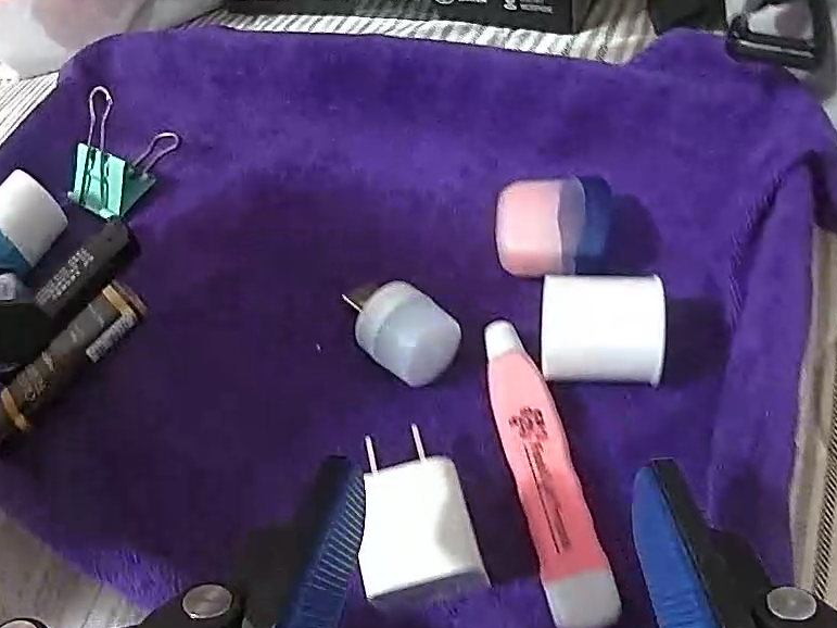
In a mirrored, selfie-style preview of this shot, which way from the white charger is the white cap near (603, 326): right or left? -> left
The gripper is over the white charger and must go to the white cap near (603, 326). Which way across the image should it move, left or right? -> right
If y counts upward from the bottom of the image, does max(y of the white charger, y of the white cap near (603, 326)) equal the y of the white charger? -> no
